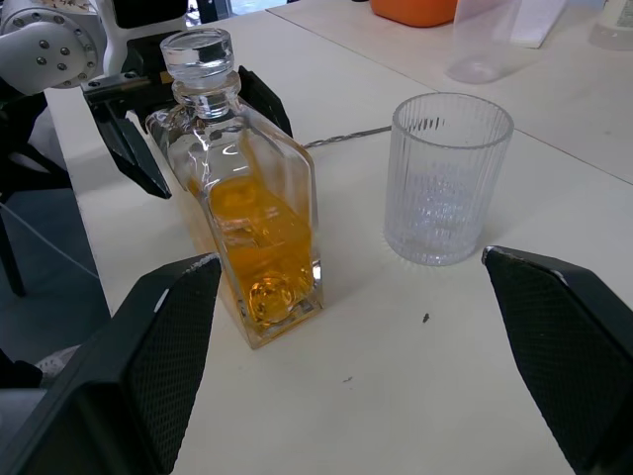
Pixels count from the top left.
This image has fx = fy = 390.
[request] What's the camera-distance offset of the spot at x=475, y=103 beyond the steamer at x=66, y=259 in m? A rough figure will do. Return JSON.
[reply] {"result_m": null}
